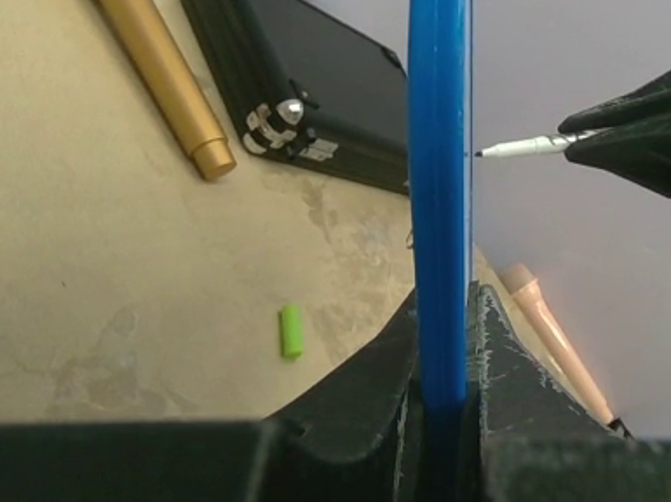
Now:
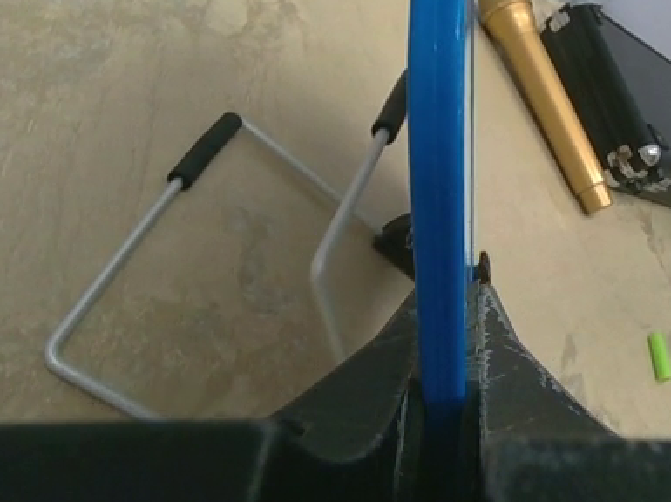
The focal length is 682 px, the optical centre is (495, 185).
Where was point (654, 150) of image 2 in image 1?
[296, 106]
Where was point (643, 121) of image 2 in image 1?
[285, 76]
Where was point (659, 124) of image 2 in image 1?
[313, 83]
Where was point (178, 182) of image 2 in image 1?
out of view
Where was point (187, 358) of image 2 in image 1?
out of view
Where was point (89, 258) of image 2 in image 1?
out of view
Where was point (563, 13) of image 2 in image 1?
out of view
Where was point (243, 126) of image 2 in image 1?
out of view
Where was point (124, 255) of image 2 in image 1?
out of view
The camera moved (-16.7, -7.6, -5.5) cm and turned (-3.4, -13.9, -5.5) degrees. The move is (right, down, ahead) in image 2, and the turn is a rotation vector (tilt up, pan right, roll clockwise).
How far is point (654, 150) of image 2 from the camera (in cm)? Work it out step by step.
Same point in image 1: (296, 106)
Lens distortion: small
With the camera's turn undone = (296, 106) rotated by (3.4, 13.9, 5.5) degrees = (476, 58)
Disparity in x = 476 − 654 = -178 px
Pixels from centre = 476 − 495 = -19 px
Depth = (focal length × move right − pixels from centre × move ahead) ÷ disparity = (682 × (-16.7) − (-19) × (-5.5)) ÷ (-178) = (-11389.4 − 104.5) ÷ (-178) = -11493.9 ÷ (-178) = 64.6 cm
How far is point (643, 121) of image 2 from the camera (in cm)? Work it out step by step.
Same point in image 1: (285, 76)
Lens distortion: small
With the camera's turn undone = (285, 76) rotated by (3.4, 13.9, 5.5) degrees = (468, 28)
Disparity in x = 468 − 643 = -175 px
Pixels from centre = 468 − 495 = -27 px
Depth = (focal length × move right − pixels from centre × move ahead) ÷ disparity = (682 × (-16.7) − (-27) × (-5.5)) ÷ (-175) = (-11389.4 − 148.5) ÷ (-175) = -11537.9 ÷ (-175) = 65.9 cm
